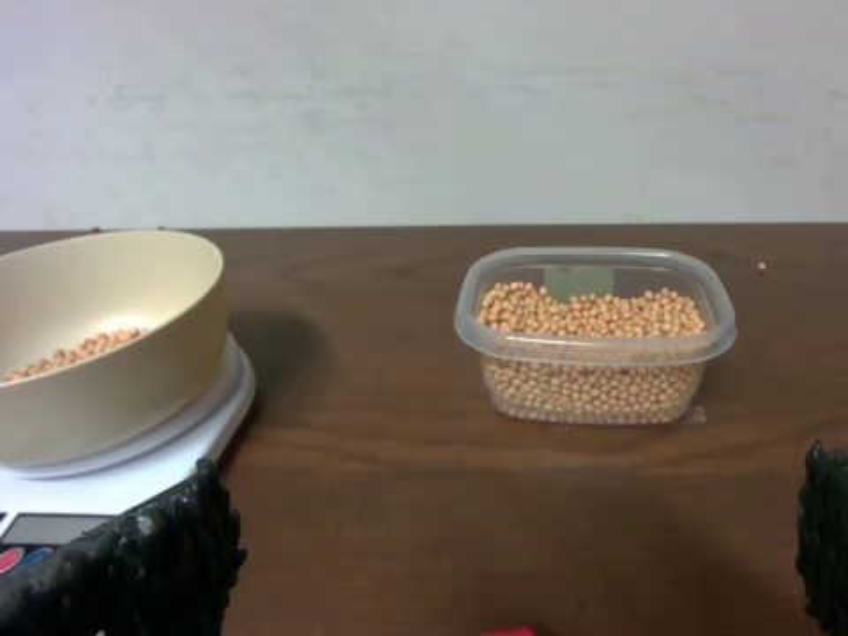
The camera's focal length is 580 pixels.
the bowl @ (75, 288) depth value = 14 in
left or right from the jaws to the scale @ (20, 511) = left
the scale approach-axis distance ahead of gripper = 6 in
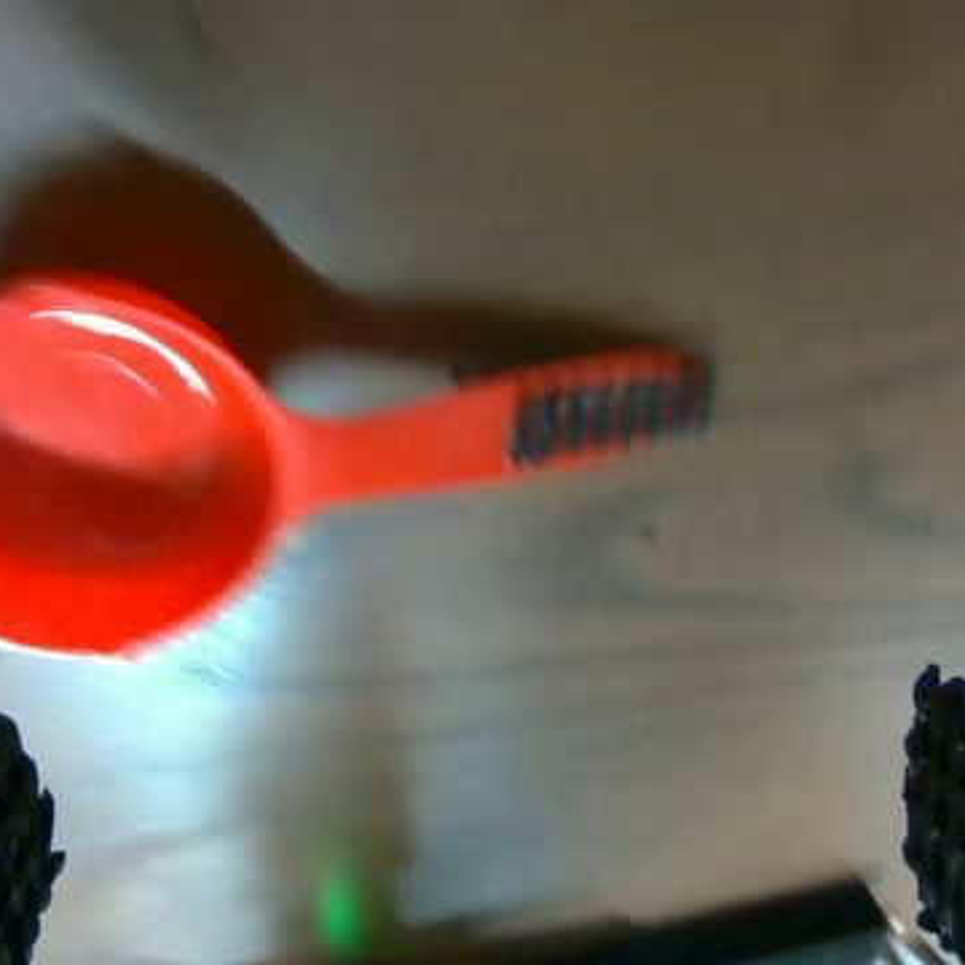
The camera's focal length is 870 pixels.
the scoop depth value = 6 in
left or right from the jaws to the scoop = left
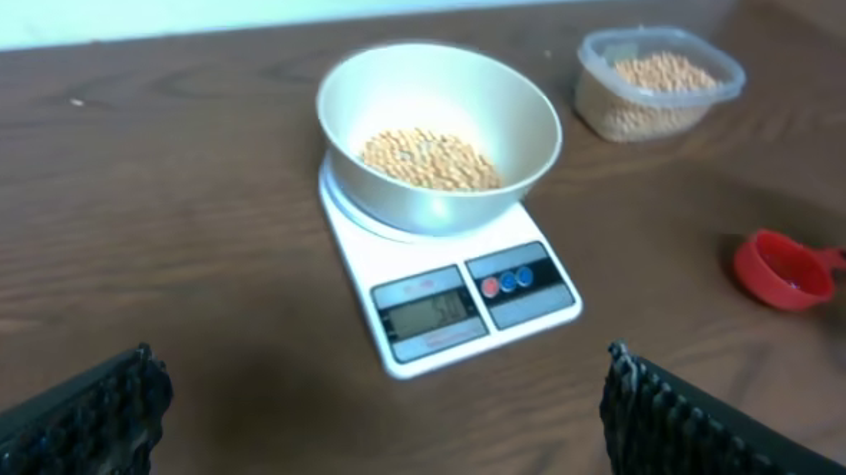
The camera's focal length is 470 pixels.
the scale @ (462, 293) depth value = 13 in
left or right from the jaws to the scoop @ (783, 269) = right
